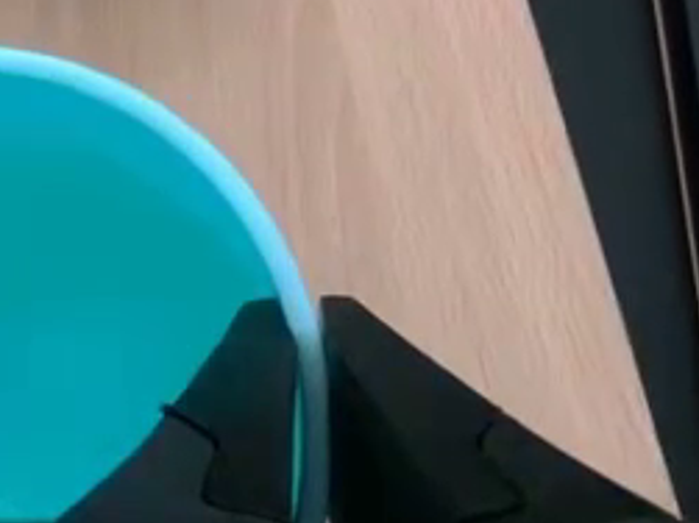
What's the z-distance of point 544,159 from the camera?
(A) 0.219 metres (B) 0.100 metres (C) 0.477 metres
A
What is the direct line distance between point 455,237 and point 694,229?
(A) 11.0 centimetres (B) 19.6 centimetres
B
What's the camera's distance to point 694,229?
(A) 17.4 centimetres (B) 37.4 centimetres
B
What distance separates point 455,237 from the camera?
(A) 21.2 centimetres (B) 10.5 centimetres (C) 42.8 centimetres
A
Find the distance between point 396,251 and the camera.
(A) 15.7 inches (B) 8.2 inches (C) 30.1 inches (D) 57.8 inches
B
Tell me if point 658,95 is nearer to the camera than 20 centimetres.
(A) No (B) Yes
A
